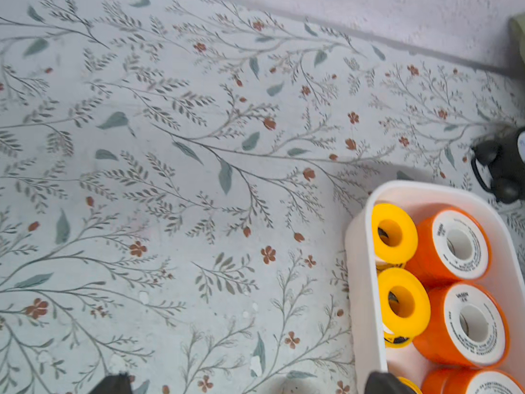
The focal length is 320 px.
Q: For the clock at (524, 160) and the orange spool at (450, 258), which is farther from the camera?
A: That would be the clock.
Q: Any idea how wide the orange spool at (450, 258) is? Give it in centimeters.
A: Close to 7.4cm.
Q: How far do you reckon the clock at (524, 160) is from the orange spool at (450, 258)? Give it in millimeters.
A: Just about 217mm.
